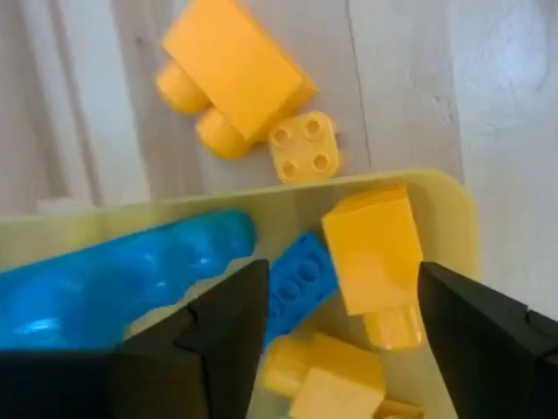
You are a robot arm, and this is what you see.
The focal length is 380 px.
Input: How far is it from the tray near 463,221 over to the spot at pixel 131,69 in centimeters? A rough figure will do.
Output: About 20cm
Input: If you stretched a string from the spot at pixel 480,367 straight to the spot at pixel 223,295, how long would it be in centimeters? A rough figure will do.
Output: About 5cm
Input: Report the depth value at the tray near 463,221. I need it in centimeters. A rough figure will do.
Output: About 18cm
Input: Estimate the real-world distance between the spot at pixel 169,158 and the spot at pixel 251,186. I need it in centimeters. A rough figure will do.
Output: About 5cm
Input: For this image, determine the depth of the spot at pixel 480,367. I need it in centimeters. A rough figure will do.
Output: About 7cm
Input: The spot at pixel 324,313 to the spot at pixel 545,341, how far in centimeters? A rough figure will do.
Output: About 16cm
